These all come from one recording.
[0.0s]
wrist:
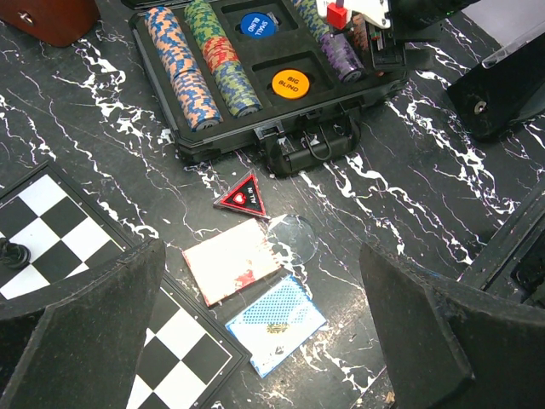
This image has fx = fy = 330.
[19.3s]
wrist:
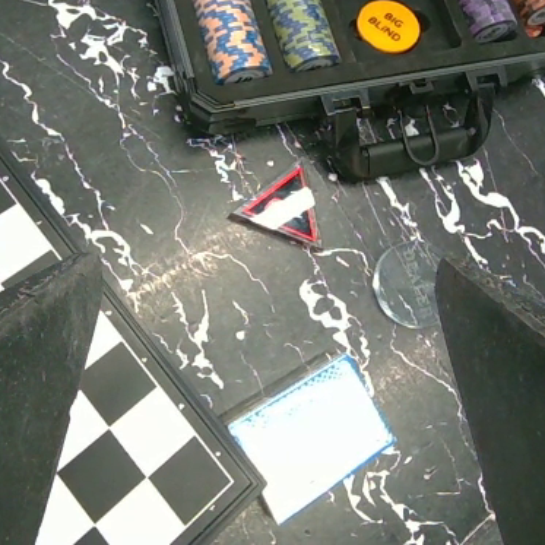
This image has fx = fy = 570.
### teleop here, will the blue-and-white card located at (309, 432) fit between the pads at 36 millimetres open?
No.

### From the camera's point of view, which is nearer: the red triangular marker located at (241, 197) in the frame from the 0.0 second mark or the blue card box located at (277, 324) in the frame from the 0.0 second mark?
The blue card box.

